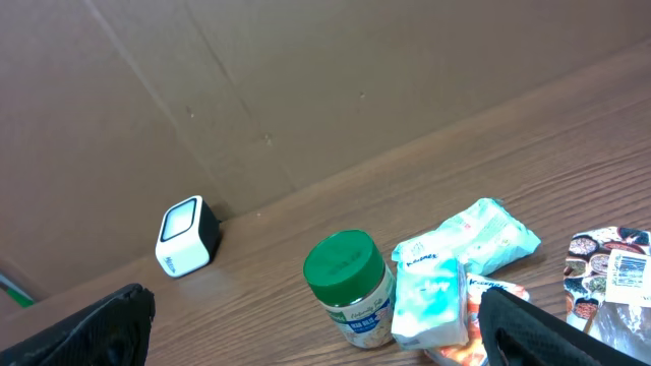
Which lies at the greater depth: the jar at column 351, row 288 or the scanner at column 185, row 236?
The scanner

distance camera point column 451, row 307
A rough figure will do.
Approx. 225 millimetres

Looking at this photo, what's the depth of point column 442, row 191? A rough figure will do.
Approx. 432 millimetres

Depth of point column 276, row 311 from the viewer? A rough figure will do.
Approx. 388 millimetres

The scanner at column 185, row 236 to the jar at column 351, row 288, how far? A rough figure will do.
Approx. 401 millimetres

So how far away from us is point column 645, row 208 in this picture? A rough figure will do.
Approx. 277 millimetres

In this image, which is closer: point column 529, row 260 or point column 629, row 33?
Point column 529, row 260

